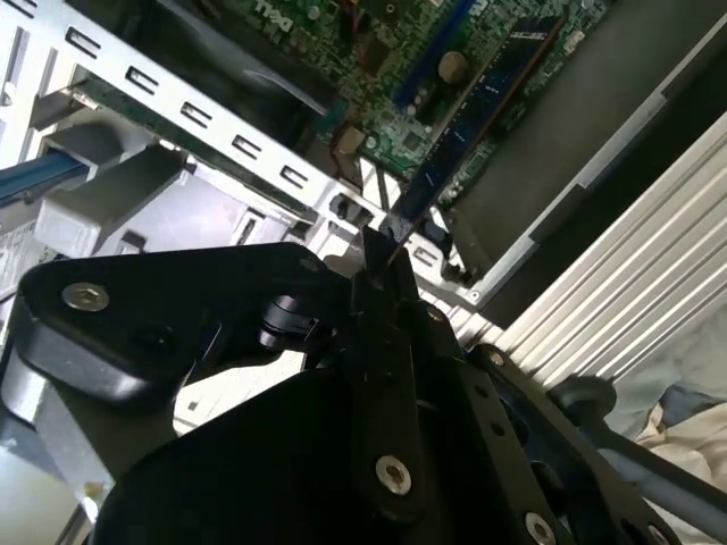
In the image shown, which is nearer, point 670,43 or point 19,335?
point 19,335

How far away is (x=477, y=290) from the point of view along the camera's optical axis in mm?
221

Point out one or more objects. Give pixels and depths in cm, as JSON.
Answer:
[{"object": "ram", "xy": [471, 119], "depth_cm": 13.7}, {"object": "green motherboard", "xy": [392, 64], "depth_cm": 30.9}]

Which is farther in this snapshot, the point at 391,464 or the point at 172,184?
the point at 172,184

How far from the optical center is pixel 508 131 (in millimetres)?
331

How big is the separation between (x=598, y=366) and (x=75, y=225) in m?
0.47

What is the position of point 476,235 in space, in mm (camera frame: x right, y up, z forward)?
(76, 24, 301)

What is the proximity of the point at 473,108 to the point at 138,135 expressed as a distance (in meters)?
0.29

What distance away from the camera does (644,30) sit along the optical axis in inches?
9.90

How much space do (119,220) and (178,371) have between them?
0.22 m

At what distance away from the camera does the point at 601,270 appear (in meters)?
0.41

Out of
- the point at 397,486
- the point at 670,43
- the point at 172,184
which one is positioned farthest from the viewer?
the point at 172,184

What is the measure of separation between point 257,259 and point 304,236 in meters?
0.27

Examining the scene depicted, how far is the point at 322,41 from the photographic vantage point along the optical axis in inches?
11.87

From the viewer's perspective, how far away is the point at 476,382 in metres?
0.09

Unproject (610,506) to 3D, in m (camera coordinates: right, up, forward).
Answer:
(0.043, -0.041, 0.077)

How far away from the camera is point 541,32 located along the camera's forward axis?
0.414 feet

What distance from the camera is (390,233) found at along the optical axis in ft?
0.50
